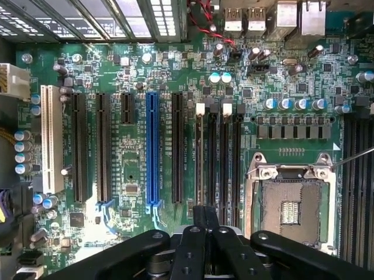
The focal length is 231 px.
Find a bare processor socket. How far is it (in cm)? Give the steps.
Pixel: (290, 204)
Edges: (246, 200), (335, 203)
Apparent size = sqrt((335 - 246)^2 + (203 - 200)^2) = 89 px
True size ≈ 7.7 cm
Depth = focal length * true size / apparent size = 231 * 7.7 / 89 = 20.0 cm
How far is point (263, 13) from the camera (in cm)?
17.1
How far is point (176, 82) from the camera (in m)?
0.19
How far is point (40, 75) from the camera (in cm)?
19.1
